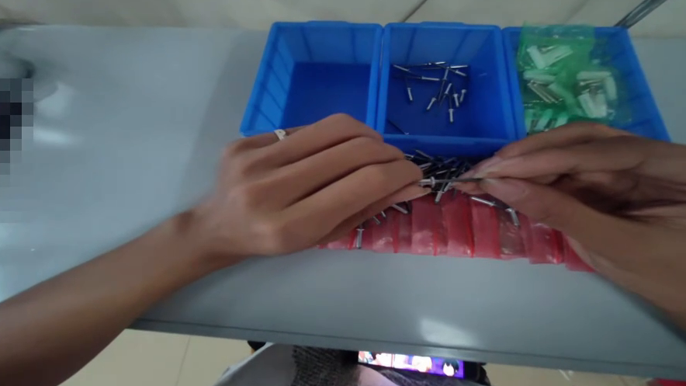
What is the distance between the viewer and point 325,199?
97 millimetres

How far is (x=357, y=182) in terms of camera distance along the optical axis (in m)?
0.098

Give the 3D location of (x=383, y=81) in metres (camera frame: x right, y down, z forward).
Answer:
(0.031, -0.115, 0.176)

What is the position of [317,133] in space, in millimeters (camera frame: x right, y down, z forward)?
(-11, -35, 105)

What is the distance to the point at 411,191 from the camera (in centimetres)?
11.0

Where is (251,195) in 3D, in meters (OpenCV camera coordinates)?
(-0.035, 0.001, 0.096)

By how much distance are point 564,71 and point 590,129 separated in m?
0.128

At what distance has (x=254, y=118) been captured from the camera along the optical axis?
181mm

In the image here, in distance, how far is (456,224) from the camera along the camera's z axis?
0.182 metres

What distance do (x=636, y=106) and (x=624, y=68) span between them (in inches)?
1.77

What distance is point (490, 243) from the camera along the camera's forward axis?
0.582 feet

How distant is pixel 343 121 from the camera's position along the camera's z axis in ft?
0.347

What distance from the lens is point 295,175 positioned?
0.317ft

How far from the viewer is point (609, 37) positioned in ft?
0.570
